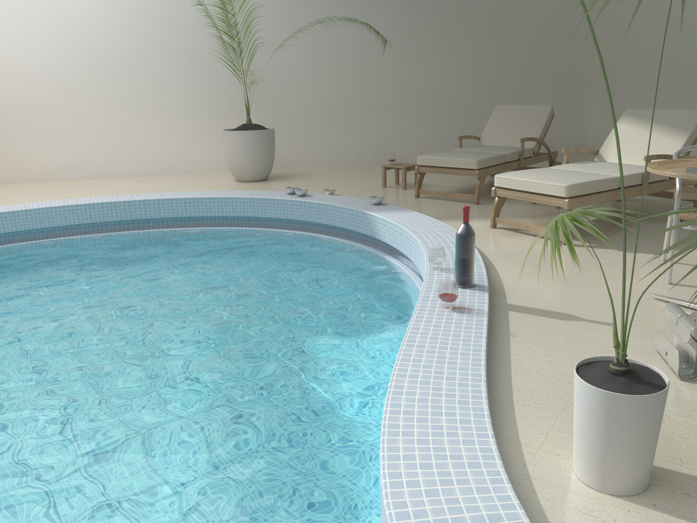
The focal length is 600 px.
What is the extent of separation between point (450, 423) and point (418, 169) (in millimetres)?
4471

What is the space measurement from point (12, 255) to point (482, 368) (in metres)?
4.78

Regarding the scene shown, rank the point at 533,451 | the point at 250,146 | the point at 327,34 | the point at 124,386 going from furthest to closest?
the point at 327,34
the point at 250,146
the point at 124,386
the point at 533,451

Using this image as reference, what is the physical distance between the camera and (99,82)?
797 centimetres

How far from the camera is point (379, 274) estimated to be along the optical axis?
4.60 meters

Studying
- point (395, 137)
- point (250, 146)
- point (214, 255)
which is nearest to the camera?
point (214, 255)

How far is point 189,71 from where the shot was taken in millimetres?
8159

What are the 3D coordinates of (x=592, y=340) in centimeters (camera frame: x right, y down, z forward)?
(110, 36, 271)

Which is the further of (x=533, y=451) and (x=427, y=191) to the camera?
(x=427, y=191)

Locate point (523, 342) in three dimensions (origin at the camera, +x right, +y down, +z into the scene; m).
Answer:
(0.79, 0.37, 2.71)

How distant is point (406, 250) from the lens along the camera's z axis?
458 centimetres

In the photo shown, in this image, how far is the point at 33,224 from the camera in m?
5.90

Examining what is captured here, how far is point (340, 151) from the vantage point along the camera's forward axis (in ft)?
29.1

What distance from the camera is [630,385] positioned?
165 cm

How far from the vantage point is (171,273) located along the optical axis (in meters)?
4.79

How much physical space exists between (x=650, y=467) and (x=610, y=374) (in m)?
0.29

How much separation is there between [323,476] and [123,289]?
2.77 m

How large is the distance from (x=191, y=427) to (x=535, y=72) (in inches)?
324

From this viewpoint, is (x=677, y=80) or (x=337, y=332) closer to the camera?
(x=337, y=332)

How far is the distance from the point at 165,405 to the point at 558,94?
8.35m

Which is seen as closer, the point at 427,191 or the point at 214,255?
the point at 214,255

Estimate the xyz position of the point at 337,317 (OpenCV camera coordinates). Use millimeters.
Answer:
(-70, 351, 3774)

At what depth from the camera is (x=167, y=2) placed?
25.9 feet
